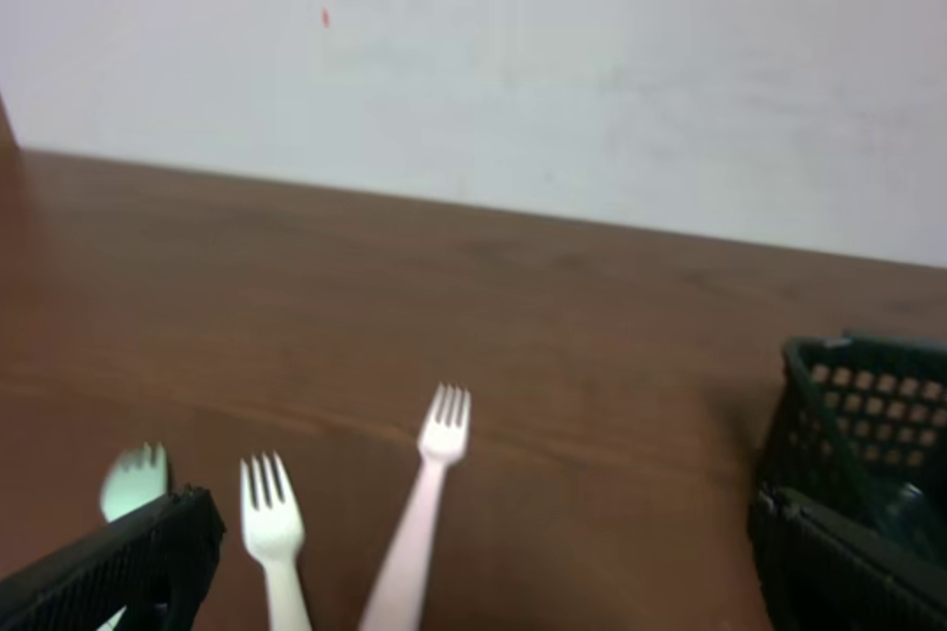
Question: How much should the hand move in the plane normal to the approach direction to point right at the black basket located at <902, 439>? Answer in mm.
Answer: Right by 238 millimeters, then down by 129 millimeters

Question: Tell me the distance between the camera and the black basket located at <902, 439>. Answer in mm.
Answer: 317 millimeters

